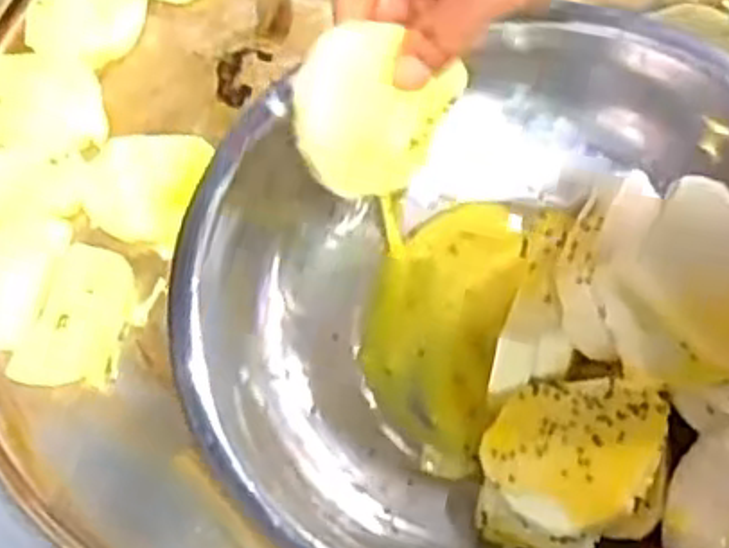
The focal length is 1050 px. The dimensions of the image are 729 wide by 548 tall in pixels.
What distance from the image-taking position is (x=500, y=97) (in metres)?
0.47

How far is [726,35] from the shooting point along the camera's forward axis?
633mm

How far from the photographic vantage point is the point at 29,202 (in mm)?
626

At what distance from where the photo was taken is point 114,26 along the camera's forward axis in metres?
0.66

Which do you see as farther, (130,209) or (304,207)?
(130,209)

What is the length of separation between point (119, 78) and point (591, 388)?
0.38 meters

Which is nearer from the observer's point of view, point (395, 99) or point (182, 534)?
point (395, 99)

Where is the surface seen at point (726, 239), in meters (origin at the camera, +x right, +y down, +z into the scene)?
(0.138, -0.013, 0.399)

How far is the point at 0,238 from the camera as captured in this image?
0.62 m

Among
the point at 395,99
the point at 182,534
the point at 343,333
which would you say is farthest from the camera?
the point at 182,534

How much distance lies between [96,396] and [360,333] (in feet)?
0.60

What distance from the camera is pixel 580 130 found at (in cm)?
48.2

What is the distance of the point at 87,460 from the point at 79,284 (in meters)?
0.10

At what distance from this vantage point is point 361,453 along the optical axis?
1.478 ft

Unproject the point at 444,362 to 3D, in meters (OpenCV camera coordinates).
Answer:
(0.037, 0.041, 0.484)

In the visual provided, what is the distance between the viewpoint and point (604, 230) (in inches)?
16.33

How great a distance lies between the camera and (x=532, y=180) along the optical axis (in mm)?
507

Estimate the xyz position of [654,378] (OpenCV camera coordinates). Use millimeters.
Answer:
(110, 40, 395)

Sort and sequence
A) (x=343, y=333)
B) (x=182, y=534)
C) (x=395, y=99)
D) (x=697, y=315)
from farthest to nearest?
1. (x=182, y=534)
2. (x=343, y=333)
3. (x=395, y=99)
4. (x=697, y=315)

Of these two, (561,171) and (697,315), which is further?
(561,171)

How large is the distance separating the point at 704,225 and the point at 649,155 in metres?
0.09

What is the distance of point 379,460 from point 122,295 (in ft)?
0.72

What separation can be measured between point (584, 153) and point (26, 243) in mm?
328
